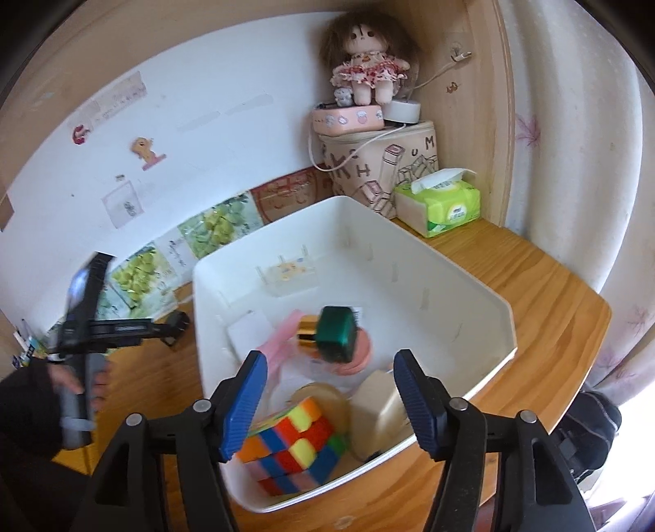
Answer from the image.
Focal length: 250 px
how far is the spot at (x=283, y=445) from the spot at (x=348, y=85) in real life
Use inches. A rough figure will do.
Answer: Looks like 20 inches.
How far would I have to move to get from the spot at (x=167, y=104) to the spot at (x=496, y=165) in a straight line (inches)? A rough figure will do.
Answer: Close to 22 inches.
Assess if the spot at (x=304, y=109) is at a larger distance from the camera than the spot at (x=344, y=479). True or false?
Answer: true
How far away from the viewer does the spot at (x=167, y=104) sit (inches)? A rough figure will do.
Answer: Estimated at 11 inches.
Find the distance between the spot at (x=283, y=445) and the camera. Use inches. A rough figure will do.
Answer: I'd estimate 6 inches.
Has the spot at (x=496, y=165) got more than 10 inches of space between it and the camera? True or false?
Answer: true
